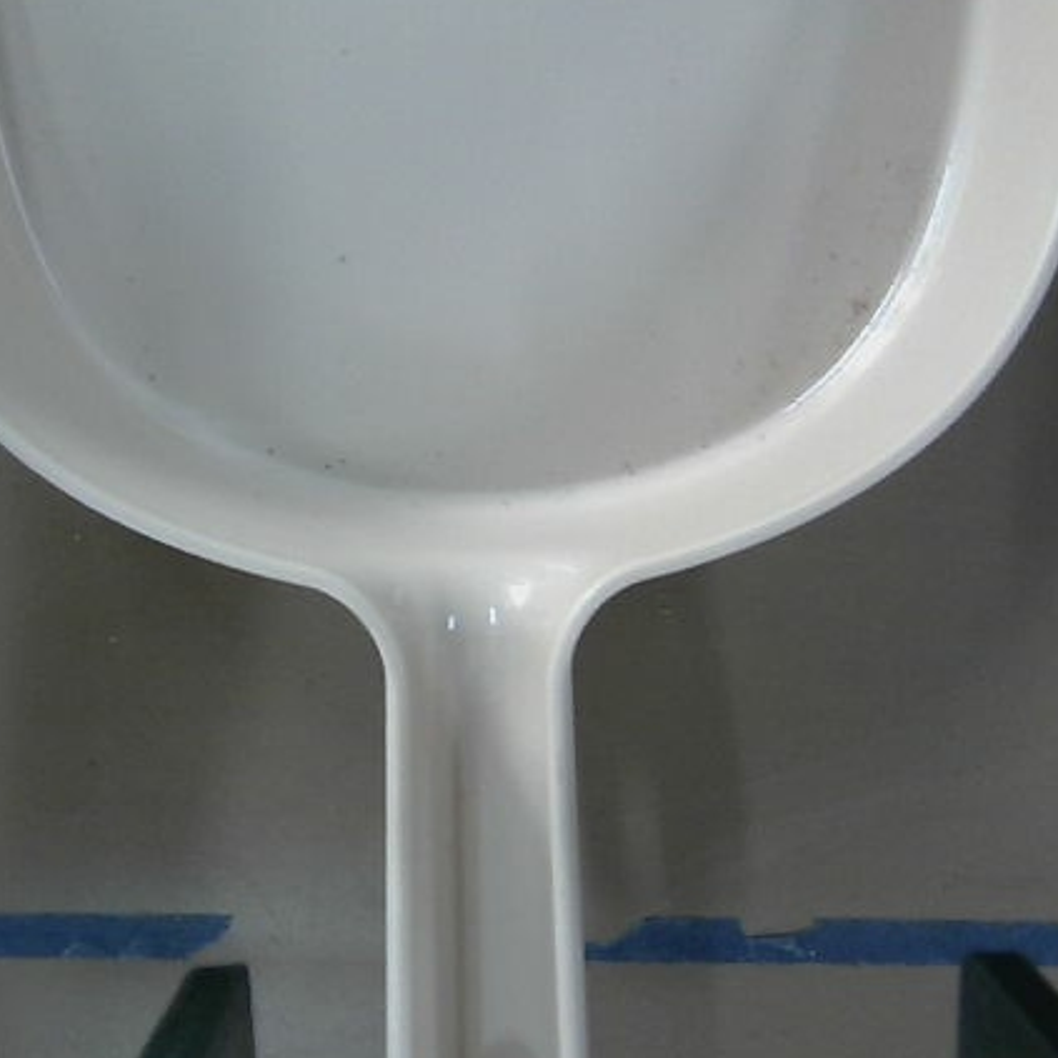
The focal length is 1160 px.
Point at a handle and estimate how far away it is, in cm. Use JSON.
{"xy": [486, 909], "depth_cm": 17.9}
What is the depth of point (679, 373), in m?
0.243
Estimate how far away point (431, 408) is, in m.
0.245
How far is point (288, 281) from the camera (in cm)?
24.4
